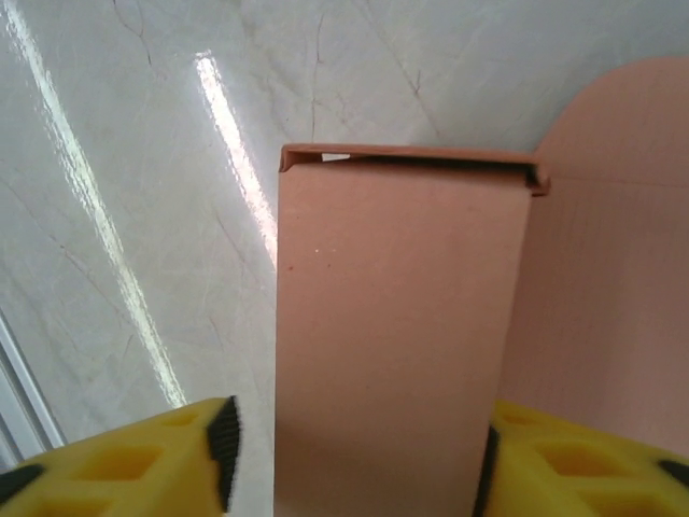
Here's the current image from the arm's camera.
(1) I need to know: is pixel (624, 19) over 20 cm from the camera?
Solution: No.
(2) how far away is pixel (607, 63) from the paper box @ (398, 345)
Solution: 12.9 cm.
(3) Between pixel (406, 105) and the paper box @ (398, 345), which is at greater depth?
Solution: Pixel (406, 105).
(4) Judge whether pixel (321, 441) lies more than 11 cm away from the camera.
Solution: No.
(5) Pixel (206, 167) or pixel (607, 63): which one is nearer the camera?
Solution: Pixel (607, 63).
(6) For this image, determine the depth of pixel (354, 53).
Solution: 15.7 cm.
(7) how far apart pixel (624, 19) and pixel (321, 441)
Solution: 15.4 cm.
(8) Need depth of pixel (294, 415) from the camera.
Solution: 8.0 cm.
